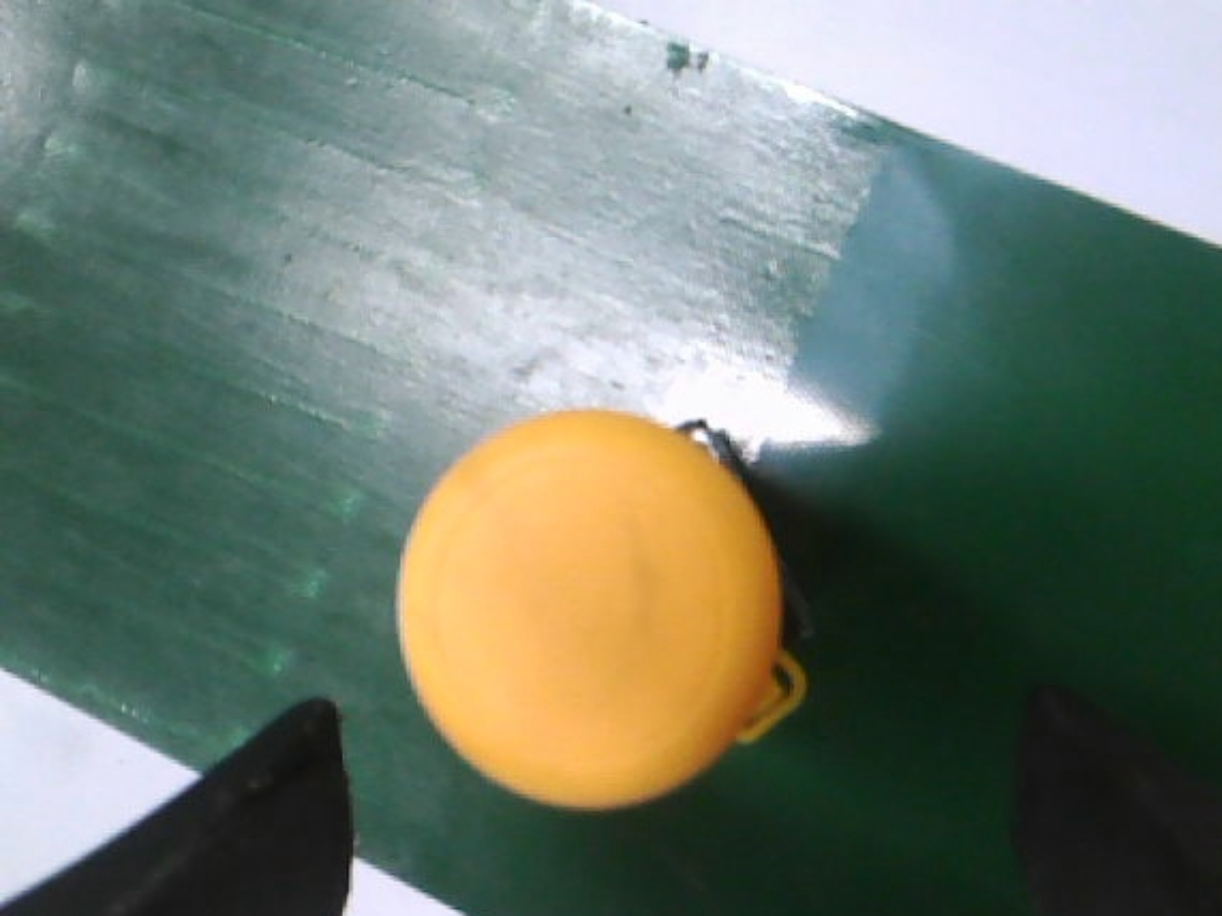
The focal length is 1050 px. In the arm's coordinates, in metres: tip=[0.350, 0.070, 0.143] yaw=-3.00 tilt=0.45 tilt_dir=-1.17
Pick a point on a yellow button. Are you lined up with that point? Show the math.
Yellow button: pixel (591, 572)
Where the gripper would land: (704, 778)
Gap right in the picture ≈ -0.010 m
Gap up in the picture ≈ 0.023 m
Picture right, in the arm's axes = (cos(yaw), sin(yaw)) = (cos(-3.00), sin(-3.00)) = (-0.990, -0.141)
Picture up, in the arm's axes = (-sin(yaw), cos(yaw)) = (0.141, -0.990)
Move = gap right × picture right + gap up × picture up = -0.010 × (-0.990, -0.141) + 0.023 × (0.141, -0.990) = (0.013, -0.021) m
Target = tip + move = (0.350, 0.070) + (0.013, -0.021) = (0.363, 0.049) m
Distance to move = √(0.013² + (-0.021)²) = 0.025 m
Lined up (within 0.02 m)? 0.025 ≥ 0.02, so no
